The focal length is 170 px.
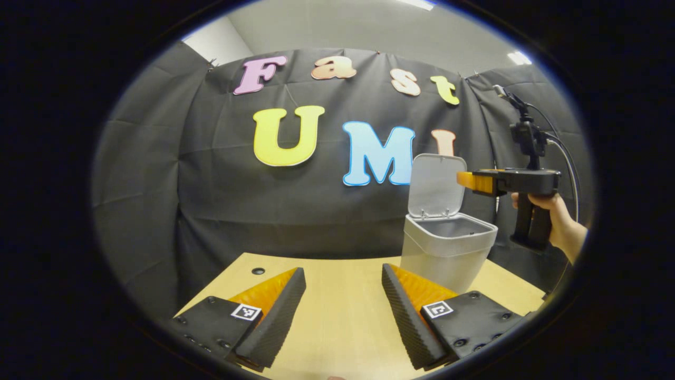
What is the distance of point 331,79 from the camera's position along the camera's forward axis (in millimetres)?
724

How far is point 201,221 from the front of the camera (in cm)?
75.8

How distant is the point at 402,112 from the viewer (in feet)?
2.469

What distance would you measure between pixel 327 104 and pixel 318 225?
67.9 centimetres

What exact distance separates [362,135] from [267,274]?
827mm

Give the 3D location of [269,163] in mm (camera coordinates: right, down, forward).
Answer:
(-322, -173, 745)

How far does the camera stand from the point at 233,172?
0.738 m

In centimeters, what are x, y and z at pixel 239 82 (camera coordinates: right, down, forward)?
(-61.9, -81.9, 69.2)

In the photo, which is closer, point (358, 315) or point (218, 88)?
point (358, 315)

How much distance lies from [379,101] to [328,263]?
964 millimetres

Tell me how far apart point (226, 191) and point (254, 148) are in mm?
296

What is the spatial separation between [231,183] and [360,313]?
0.852 m

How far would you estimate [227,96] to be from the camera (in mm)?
697

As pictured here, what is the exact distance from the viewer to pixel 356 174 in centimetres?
76.3

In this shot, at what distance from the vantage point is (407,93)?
0.743 meters

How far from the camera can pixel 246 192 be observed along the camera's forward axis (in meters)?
0.750

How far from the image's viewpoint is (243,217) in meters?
0.762

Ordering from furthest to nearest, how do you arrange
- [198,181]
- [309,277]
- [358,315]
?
[198,181] > [309,277] > [358,315]

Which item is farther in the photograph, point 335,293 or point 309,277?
point 309,277

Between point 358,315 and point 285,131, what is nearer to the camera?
point 358,315

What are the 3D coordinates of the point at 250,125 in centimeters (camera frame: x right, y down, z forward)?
(-44.6, -41.2, 72.3)

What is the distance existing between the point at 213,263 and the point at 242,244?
0.344 meters

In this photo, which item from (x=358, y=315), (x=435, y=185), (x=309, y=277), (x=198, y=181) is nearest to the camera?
(x=358, y=315)
